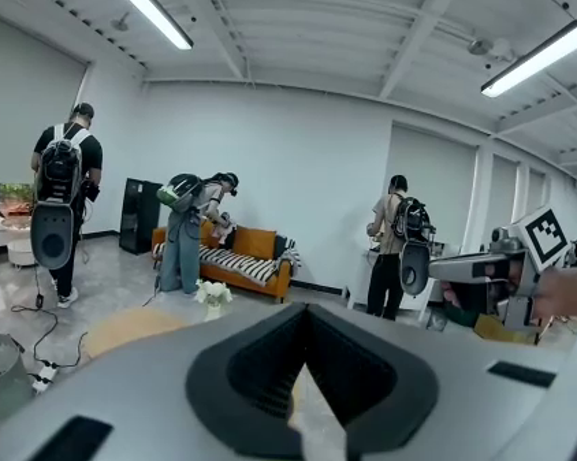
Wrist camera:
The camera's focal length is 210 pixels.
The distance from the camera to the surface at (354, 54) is 174.8 cm.
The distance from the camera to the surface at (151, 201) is 270.0 cm.
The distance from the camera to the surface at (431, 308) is 252.5 cm.
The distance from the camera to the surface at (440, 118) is 234.6 cm.
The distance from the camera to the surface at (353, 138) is 252.8 cm.
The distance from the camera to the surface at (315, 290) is 280.2 cm.
